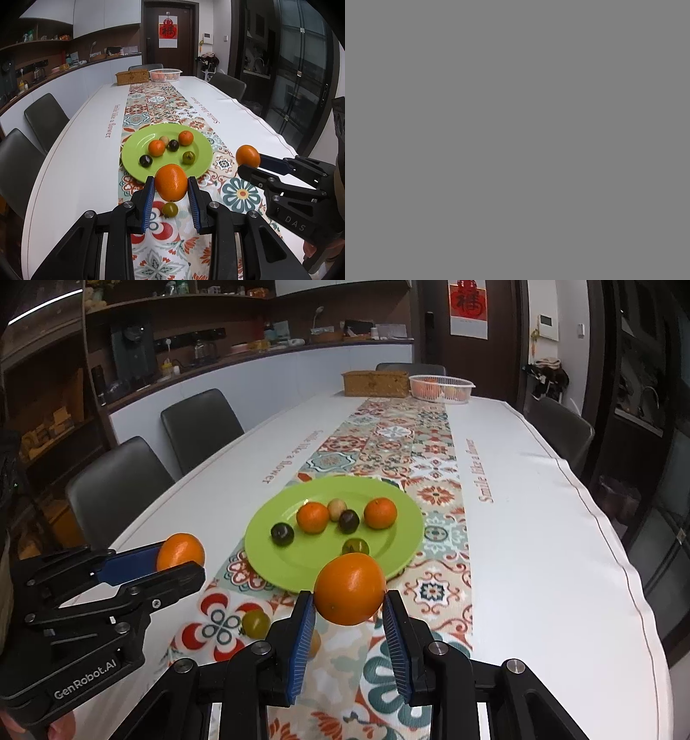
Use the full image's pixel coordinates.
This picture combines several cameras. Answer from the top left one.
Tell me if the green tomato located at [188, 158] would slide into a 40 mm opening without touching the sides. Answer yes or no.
yes
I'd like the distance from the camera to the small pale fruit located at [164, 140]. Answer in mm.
The camera is 332 mm from the small pale fruit located at [164, 140].
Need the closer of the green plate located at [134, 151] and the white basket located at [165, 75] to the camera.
Pretty sure it's the green plate.
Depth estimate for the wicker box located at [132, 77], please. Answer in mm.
Depth: 895 mm.
